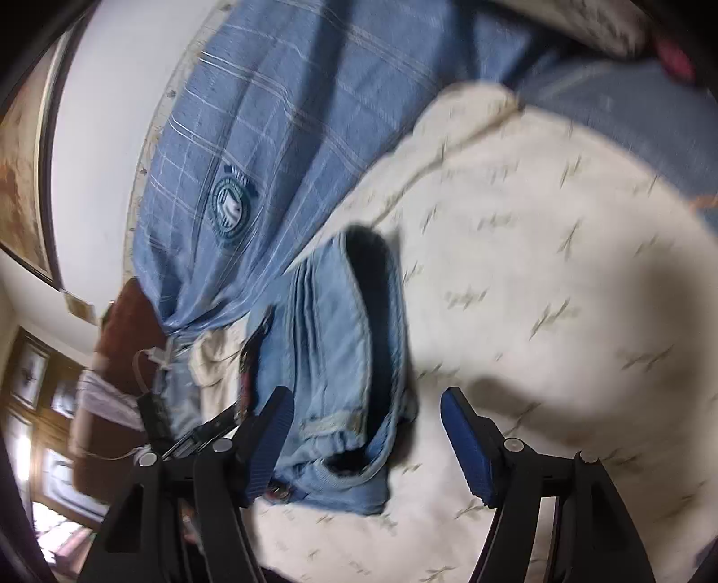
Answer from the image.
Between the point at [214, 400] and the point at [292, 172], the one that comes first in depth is the point at [292, 172].
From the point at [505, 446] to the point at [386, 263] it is 164 millimeters.
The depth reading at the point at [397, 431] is 160 millimeters.
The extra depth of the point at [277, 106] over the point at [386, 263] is 112 millimeters.
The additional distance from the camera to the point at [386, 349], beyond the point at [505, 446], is 105 millimeters.
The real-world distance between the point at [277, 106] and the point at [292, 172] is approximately 118 millimeters.
